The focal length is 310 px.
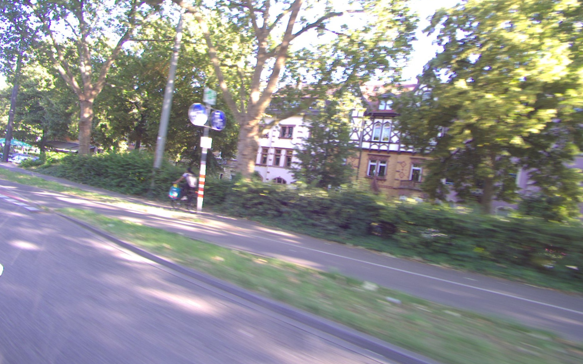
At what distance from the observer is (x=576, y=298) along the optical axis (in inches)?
235

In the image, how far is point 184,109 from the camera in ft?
85.7

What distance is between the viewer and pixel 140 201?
12512mm

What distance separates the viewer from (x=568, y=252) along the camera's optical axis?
666 centimetres

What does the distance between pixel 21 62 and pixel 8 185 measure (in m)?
14.8

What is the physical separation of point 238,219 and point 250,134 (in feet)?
11.1

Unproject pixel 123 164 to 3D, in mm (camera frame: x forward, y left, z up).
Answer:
(15233, 8311, 831)

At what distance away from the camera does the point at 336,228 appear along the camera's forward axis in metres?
9.15

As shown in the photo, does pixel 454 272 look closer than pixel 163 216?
Yes

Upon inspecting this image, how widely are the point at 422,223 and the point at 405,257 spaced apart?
102 centimetres

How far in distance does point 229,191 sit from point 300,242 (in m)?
4.65

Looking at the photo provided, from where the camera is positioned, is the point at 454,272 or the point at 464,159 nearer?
the point at 454,272

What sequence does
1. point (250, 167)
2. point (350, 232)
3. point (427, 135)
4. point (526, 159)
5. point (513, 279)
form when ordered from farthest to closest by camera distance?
point (526, 159)
point (427, 135)
point (250, 167)
point (350, 232)
point (513, 279)

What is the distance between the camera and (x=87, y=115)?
18559 millimetres

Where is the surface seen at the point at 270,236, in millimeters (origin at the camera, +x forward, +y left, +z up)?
(8373, 575, -1442)

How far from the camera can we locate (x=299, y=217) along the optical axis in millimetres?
9868

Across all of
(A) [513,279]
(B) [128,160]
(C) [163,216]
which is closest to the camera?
(A) [513,279]

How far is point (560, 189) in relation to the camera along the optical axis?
1759 cm

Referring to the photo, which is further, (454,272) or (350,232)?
(350,232)

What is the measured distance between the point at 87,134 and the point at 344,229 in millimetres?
17218

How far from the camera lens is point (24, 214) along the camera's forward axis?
754cm

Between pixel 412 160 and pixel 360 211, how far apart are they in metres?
25.6

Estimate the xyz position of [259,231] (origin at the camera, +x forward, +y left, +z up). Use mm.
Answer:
(9024, 930, -1396)
